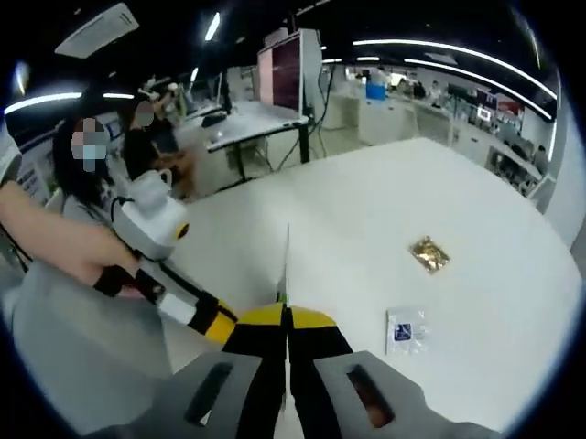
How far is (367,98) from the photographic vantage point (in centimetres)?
225.6

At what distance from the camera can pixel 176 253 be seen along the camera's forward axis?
0.313 metres

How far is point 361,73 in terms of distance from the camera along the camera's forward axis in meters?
3.463

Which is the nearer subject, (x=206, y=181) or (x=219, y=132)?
(x=219, y=132)

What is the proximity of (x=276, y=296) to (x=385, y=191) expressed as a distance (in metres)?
0.335

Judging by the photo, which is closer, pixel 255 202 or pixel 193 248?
pixel 193 248

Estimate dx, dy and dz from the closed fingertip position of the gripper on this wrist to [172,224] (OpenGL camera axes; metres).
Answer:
(-0.122, 0.052, -0.031)

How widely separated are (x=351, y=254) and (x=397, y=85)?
16.000 ft

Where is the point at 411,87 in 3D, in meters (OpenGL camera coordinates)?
(2.811, 3.083, -3.010)

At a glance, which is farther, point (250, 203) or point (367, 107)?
point (367, 107)

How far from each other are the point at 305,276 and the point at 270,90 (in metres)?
0.587

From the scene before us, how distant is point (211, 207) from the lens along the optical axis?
16.51 inches

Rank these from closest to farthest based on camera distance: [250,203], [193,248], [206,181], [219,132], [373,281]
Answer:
[373,281] < [193,248] < [250,203] < [219,132] < [206,181]

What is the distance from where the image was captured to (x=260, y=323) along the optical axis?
0.282ft

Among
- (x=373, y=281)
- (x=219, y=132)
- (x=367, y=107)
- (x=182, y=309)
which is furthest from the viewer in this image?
(x=367, y=107)

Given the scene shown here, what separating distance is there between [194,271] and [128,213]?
0.170 meters

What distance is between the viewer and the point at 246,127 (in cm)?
46.3

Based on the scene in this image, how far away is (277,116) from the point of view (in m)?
0.498

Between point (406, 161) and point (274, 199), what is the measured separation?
461 millimetres

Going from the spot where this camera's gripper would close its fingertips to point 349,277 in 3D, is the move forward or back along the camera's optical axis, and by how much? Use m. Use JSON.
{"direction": "forward", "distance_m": 0.127}

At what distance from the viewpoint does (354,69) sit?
3480mm

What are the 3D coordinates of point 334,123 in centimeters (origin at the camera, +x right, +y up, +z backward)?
(79.9, 172.8, -309.4)

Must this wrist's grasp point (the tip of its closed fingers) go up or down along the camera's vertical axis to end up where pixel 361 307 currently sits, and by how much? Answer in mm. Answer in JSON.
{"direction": "down", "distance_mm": 56}

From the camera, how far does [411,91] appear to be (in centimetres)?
305.2

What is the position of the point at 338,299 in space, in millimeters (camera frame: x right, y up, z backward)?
(63, -102, -230)

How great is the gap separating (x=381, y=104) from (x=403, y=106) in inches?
13.00

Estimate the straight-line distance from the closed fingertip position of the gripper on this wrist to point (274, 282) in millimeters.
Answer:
140
